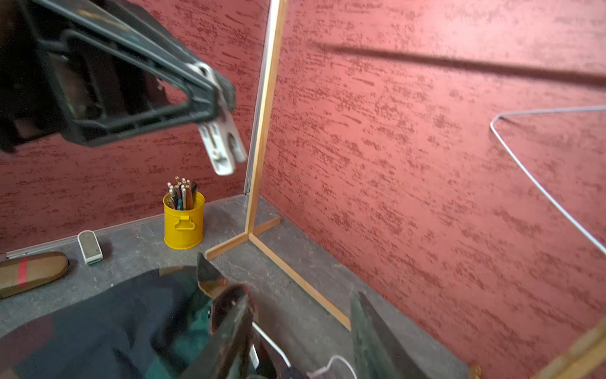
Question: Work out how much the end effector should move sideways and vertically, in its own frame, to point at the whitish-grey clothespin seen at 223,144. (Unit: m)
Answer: Left by 0.044 metres, up by 0.053 metres.

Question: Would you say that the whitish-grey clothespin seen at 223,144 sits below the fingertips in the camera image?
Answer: No.

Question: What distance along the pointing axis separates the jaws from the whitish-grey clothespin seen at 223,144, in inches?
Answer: 2.1 inches.

